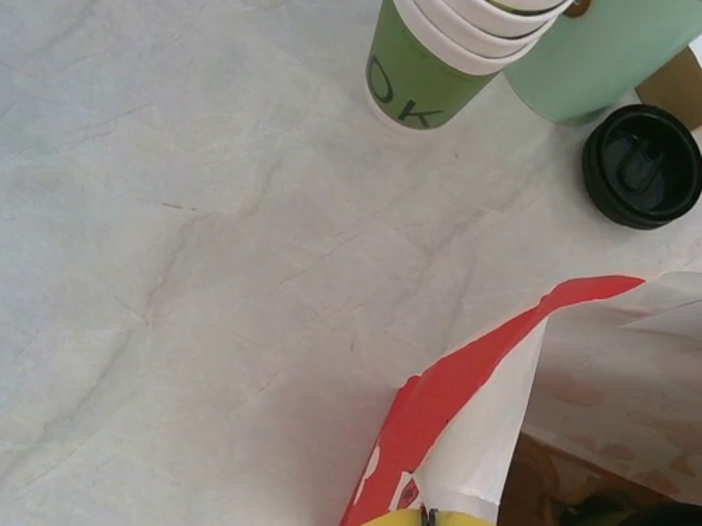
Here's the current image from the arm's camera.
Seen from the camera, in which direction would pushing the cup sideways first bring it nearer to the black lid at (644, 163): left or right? right
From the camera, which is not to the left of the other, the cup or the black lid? the black lid
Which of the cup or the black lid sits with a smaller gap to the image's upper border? the cup
